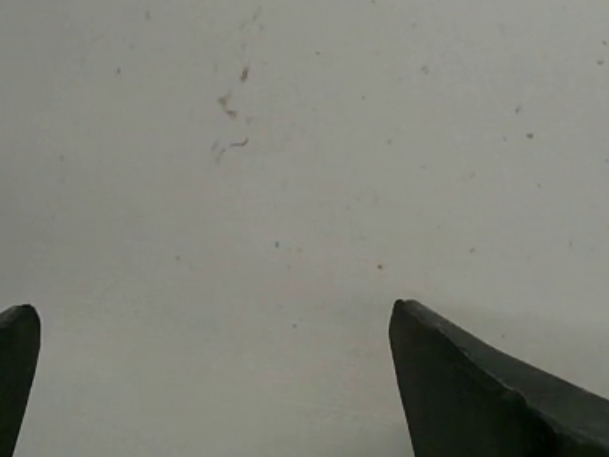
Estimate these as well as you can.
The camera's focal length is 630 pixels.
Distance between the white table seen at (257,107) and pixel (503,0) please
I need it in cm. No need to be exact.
My estimate is 27 centimetres.

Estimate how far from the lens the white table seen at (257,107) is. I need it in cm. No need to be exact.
Looks like 53 centimetres.

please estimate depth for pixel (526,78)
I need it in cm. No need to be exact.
Pixel (526,78) sits about 58 centimetres away.

